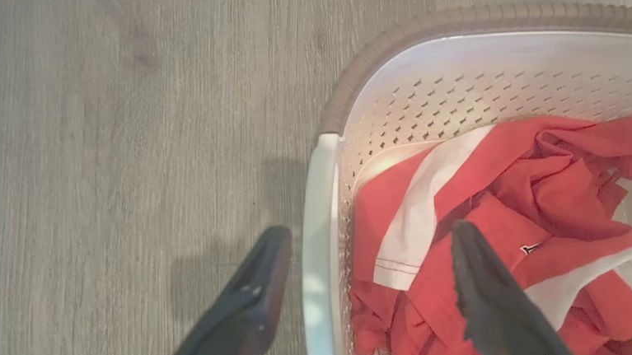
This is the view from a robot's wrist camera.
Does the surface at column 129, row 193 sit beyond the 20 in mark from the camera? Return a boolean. False
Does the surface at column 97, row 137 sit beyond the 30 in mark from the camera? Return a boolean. False
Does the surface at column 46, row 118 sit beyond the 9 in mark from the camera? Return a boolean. True
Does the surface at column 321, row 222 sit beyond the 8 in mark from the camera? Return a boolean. False
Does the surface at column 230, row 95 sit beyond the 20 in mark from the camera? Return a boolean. False
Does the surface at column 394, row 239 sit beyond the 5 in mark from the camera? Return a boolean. True
